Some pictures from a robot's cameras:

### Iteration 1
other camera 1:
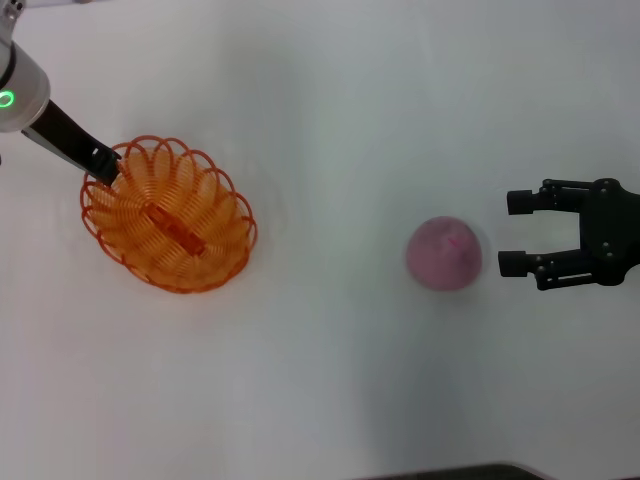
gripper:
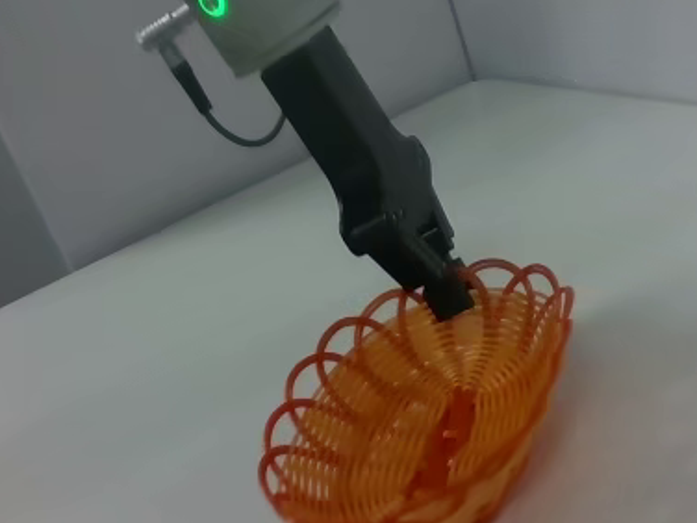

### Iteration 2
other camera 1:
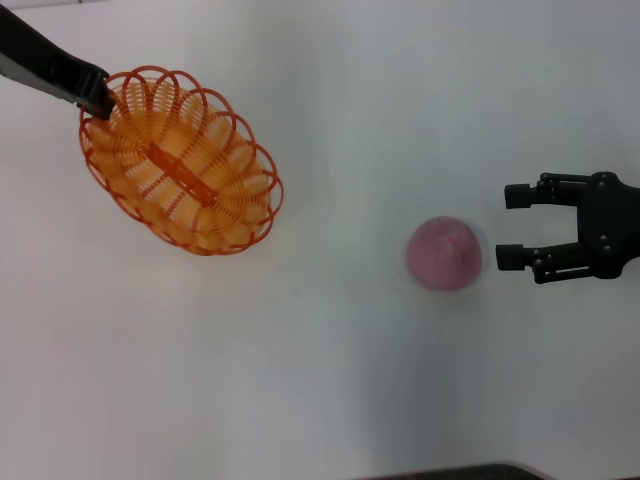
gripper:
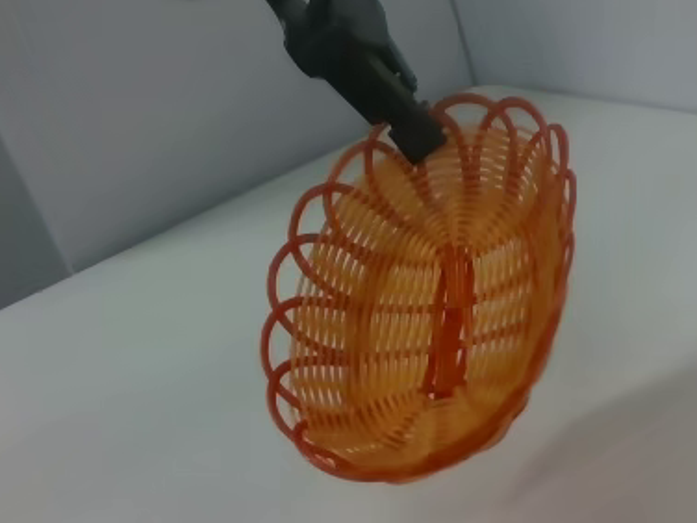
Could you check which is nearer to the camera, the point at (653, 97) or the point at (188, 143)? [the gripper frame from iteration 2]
the point at (653, 97)
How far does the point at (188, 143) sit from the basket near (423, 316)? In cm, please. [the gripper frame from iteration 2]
53.1 centimetres

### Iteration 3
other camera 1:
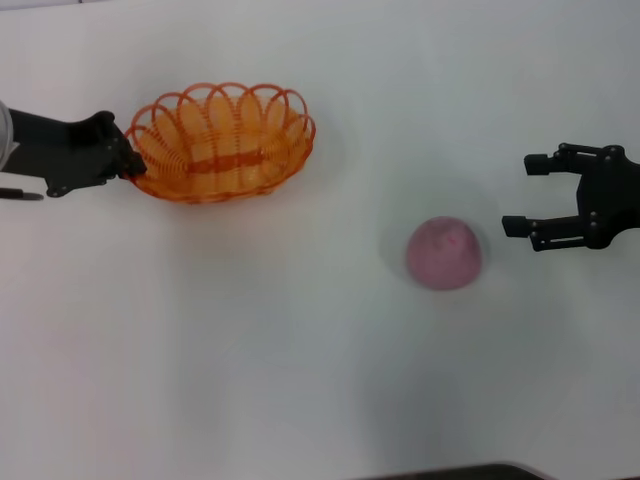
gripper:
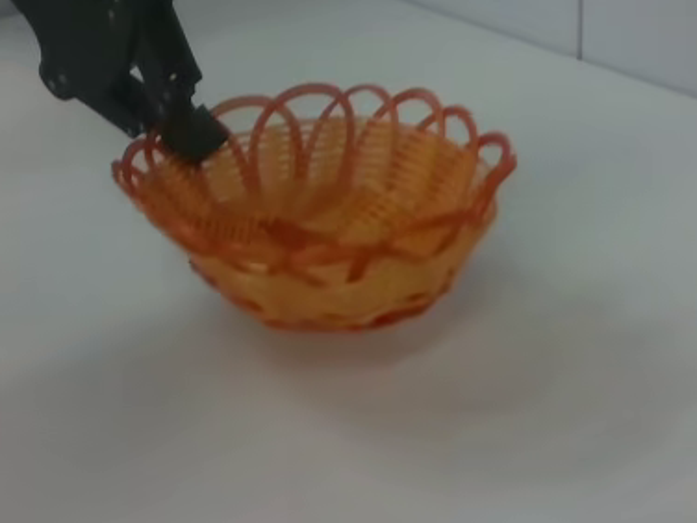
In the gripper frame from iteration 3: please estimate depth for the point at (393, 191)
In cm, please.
46.3 centimetres
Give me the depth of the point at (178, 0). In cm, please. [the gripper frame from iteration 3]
90.1 centimetres
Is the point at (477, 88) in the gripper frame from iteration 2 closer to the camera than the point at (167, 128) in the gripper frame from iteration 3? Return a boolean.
false
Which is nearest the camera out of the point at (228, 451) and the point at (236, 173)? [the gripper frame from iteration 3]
the point at (228, 451)
